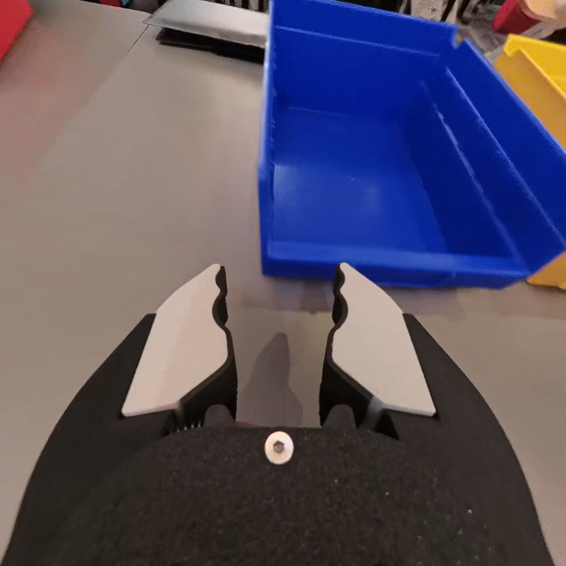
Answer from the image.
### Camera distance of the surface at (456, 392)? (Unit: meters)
0.064 meters from the camera.

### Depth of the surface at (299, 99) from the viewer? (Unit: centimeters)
About 32.2 centimeters from the camera.

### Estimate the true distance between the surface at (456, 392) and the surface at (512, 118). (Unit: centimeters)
Somewhere around 25.8 centimeters.

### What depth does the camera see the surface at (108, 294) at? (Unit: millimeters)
The depth is 183 millimeters.

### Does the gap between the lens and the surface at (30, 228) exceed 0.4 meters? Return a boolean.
false

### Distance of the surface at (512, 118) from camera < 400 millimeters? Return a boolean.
true

